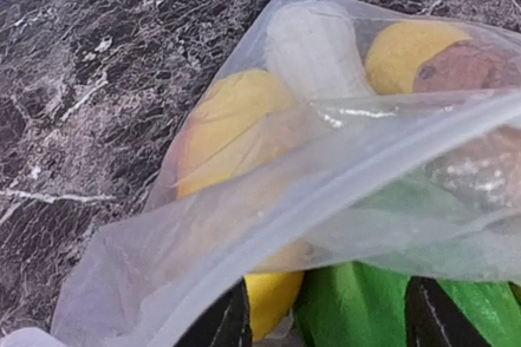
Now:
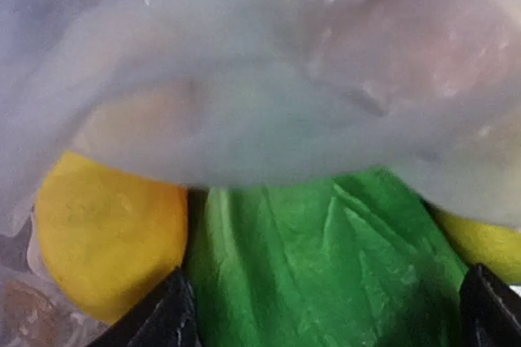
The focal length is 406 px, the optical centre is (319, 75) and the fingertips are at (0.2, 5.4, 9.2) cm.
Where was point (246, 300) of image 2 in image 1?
[364, 318]
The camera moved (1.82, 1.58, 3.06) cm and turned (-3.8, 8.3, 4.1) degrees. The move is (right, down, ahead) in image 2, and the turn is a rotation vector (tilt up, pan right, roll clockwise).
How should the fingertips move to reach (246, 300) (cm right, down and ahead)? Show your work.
Same point in image 1: (364, 318)
Lens distortion: too large to triangulate
Depth by eye ≈ 8.6 cm
Right of the camera ≈ -1.8 cm
Down from the camera ≈ 5.4 cm
Offset = (right, down, depth) - fingertips = (-1.8, 5.4, 8.6) - (0.2, 5.4, 9.2) = (-2.0, 0.0, -0.6) cm
Between the fingers? yes
